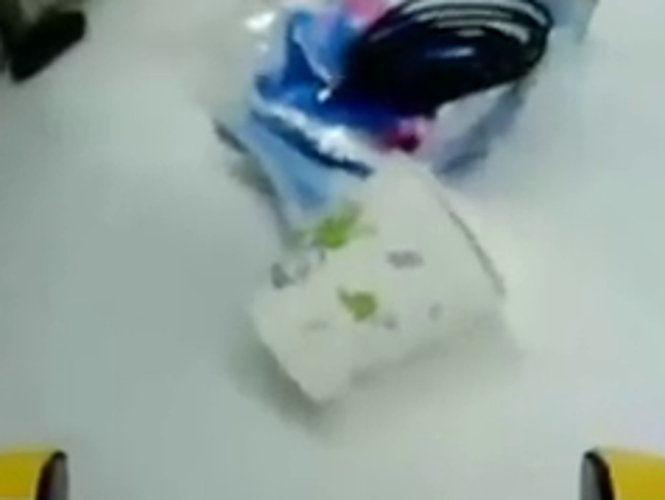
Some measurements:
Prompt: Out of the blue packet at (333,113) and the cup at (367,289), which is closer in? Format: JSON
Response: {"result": "cup"}

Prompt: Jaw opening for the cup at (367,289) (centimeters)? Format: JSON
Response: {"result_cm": 8.1}

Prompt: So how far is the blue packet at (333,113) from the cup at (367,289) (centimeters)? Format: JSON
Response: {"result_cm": 13.9}

